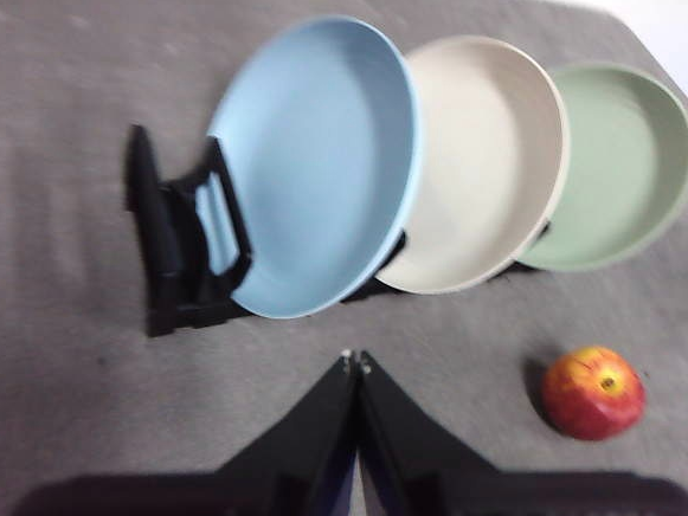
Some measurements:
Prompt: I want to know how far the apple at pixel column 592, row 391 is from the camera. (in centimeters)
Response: approx. 41.7cm

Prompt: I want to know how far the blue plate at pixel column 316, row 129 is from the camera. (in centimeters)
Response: approx. 38.6cm

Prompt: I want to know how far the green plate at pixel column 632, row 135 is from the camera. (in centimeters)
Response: approx. 49.9cm

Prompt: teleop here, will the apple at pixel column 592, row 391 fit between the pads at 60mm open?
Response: no

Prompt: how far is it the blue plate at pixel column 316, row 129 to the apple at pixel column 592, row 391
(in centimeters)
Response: approx. 28.9cm

